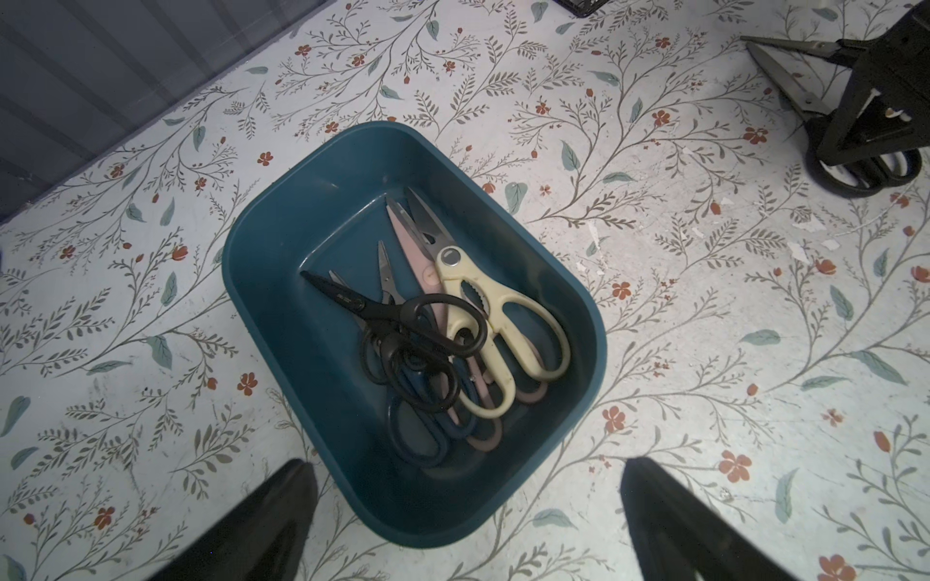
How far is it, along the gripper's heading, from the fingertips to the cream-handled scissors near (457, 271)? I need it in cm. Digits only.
16.4
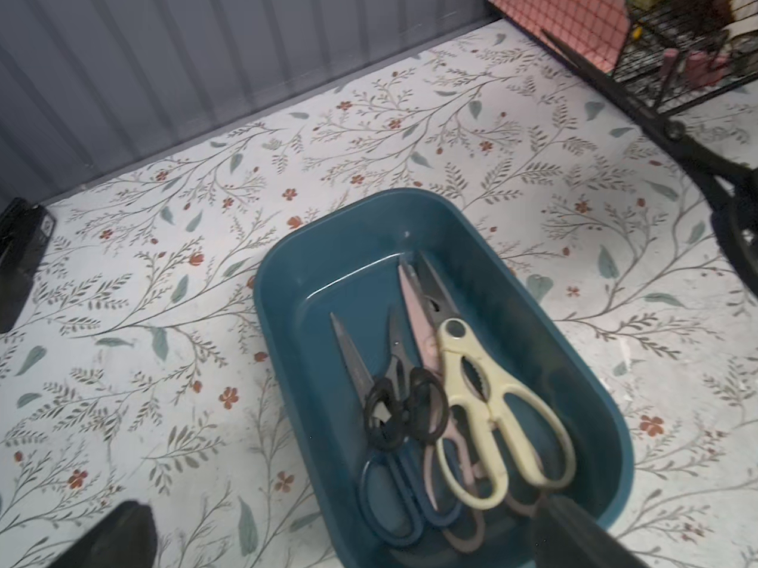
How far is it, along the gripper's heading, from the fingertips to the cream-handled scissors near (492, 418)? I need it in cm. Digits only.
13.7
